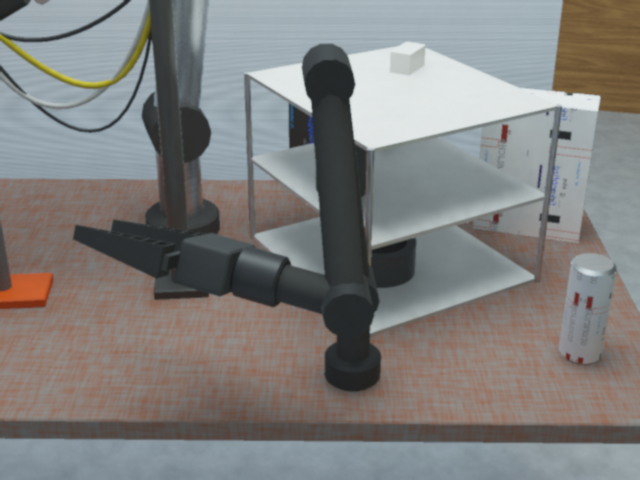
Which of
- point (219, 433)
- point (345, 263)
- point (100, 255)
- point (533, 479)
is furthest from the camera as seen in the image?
point (533, 479)

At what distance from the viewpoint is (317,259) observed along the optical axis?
4.646 feet

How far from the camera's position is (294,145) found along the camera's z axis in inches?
63.19

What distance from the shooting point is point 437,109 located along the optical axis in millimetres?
1234

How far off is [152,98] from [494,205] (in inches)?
20.86

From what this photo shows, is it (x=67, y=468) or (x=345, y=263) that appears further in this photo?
(x=67, y=468)

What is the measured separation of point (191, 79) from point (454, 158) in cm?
40.3

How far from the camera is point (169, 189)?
1.27 metres

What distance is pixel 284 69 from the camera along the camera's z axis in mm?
1378

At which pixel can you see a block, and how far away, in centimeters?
[407,58], 134.4 centimeters

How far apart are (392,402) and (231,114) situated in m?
0.93

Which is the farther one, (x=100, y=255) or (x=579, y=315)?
(x=100, y=255)

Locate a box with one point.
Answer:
(529, 165)

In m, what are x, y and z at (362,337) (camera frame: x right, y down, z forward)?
(0.050, 0.114, 1.123)

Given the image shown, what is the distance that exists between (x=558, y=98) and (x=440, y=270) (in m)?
0.31

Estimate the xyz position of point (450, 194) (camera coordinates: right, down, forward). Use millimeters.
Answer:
(179, -62, 1312)

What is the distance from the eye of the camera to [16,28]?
1.82 meters

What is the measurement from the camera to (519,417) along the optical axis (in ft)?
3.61

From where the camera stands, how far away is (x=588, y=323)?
1159mm
